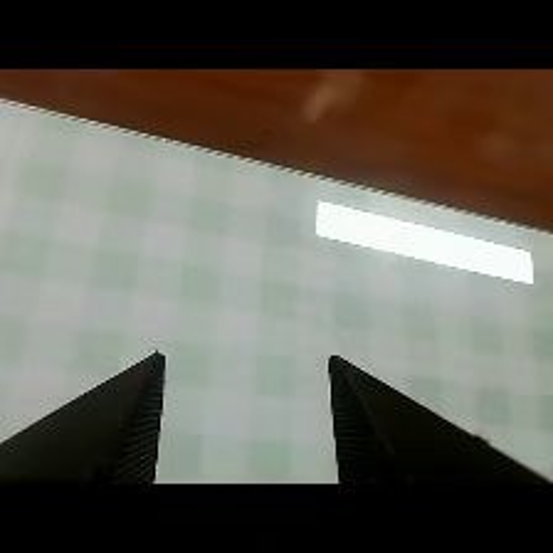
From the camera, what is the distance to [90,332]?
19.34 inches

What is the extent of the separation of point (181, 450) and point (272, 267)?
0.638ft

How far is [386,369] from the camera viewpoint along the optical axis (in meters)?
0.57

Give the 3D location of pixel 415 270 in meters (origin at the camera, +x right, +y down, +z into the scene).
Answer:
(0.167, -0.017, 0.627)

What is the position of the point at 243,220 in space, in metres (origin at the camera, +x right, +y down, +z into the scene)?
(-0.014, -0.064, 0.586)

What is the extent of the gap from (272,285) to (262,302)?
2.2 centimetres

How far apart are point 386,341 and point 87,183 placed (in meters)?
0.32

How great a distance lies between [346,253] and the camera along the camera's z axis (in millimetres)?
609

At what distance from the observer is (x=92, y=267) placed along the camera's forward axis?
516 millimetres

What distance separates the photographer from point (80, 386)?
18.58 inches

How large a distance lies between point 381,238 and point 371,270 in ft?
0.14

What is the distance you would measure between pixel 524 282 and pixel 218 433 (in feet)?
1.30

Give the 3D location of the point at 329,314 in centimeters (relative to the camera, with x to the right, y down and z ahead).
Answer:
(6.9, 2.8, 57.1)

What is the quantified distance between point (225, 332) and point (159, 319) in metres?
0.06

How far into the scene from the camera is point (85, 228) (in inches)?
20.84

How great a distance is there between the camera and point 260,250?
0.58 metres

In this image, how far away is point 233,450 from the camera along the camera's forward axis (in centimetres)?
48.8

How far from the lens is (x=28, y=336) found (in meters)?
0.47
